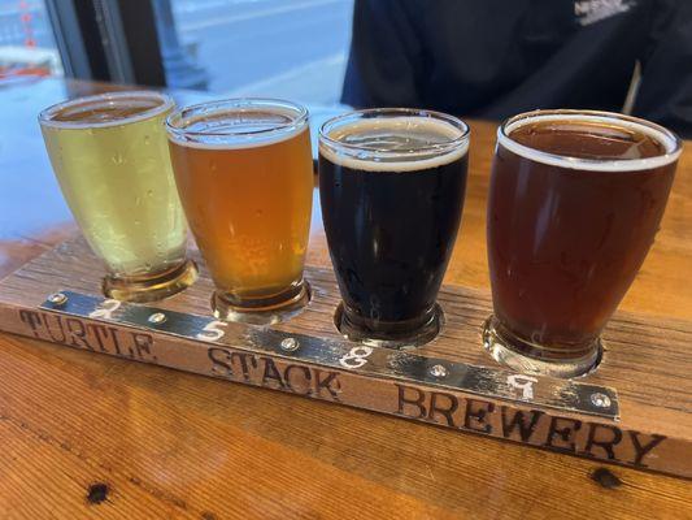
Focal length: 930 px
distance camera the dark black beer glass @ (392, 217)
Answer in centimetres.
37.1 cm
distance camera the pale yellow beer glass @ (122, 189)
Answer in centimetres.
42.7 cm
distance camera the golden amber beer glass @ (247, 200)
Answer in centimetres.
39.3 cm
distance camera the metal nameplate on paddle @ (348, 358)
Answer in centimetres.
39.4 cm
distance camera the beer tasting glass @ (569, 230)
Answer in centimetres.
35.3 cm
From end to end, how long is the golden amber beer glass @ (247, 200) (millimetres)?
97 mm
